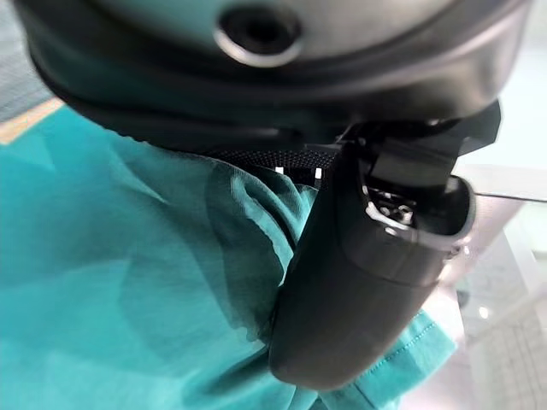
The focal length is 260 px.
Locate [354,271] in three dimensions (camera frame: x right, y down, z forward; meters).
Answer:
(0.019, 0.016, 0.072)

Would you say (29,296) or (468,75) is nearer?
(468,75)

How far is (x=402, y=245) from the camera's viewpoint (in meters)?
0.065

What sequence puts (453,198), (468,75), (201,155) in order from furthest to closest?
(201,155) > (453,198) > (468,75)

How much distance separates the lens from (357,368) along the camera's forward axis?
0.086 metres

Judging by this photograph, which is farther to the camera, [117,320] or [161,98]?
[117,320]

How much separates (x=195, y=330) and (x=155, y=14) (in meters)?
0.098

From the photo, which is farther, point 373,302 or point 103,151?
point 103,151

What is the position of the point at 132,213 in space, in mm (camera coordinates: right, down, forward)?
(-60, -1, 100)

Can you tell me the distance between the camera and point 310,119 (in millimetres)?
64

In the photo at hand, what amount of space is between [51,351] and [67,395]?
1.4cm

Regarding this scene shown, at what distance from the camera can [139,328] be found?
0.086 metres

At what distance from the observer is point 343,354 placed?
8.3 centimetres

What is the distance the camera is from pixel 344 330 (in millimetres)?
79

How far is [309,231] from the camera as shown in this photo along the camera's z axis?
0.082 m

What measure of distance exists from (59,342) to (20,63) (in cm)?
105.2

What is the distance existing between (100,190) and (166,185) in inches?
0.98

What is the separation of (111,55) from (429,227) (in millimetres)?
85

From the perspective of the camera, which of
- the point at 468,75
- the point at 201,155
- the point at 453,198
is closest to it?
the point at 468,75

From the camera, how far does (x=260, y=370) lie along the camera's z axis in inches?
3.83

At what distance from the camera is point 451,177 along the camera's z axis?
3.16 inches

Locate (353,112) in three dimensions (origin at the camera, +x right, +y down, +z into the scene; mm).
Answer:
(16, -24, 61)
